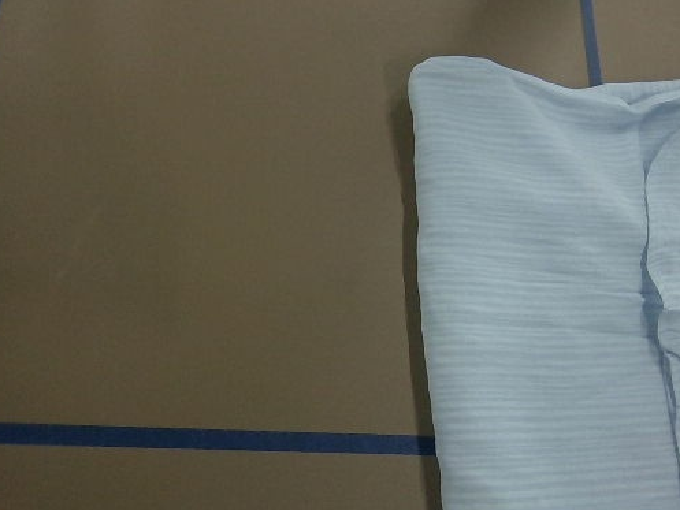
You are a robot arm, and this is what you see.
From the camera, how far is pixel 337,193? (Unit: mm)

about 377 millimetres

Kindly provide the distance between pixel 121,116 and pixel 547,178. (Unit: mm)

about 266 millimetres

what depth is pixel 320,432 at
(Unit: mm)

about 336 millimetres

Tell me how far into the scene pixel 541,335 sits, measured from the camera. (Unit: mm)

about 371 millimetres

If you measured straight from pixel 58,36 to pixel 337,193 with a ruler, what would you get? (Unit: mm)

about 192 millimetres

